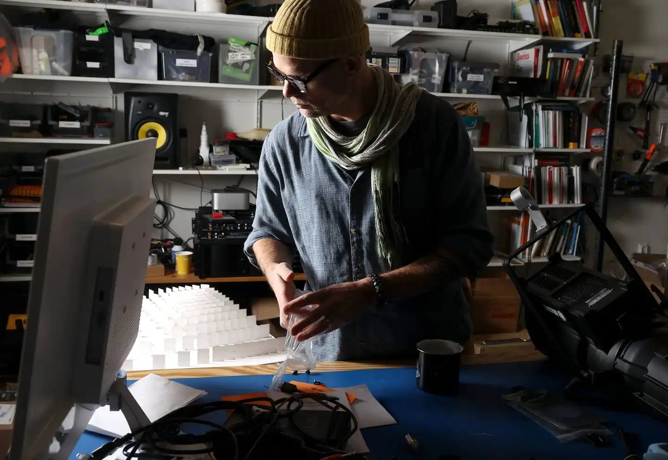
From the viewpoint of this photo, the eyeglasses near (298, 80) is 6.0 feet away.
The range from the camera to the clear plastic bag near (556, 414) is 5.3 feet.
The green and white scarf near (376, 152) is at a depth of 6.3 feet.
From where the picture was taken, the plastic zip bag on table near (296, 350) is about 6.0 feet away.
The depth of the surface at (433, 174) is 6.4 feet.
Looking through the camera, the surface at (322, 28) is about 5.9 feet away.
